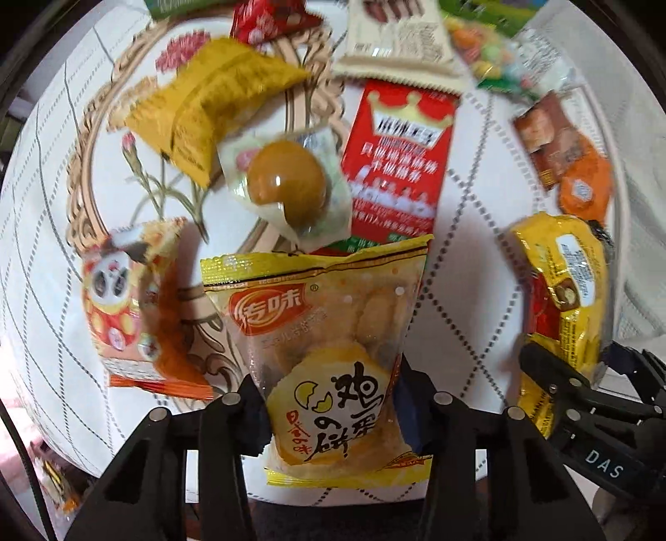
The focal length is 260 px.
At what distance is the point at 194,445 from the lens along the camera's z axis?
0.222 feet

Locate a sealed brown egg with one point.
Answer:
(287, 183)

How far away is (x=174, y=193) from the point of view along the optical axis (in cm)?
16.0

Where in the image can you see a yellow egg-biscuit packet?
(316, 316)

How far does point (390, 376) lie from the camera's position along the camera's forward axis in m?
0.098

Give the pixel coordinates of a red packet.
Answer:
(396, 167)

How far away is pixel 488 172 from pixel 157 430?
0.265 meters

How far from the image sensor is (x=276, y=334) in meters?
0.088

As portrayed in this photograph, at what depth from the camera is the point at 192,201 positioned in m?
0.161

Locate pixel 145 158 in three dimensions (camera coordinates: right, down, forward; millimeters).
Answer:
(-164, -108, 159)

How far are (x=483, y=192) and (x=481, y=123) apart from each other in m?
0.079

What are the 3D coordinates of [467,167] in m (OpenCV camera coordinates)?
(0.108, -0.093, 0.173)

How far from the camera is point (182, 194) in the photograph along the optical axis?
0.160 metres

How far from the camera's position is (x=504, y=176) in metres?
0.176

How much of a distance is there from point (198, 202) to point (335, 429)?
0.169 metres

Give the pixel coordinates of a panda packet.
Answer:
(133, 300)

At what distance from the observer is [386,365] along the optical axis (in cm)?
9.7
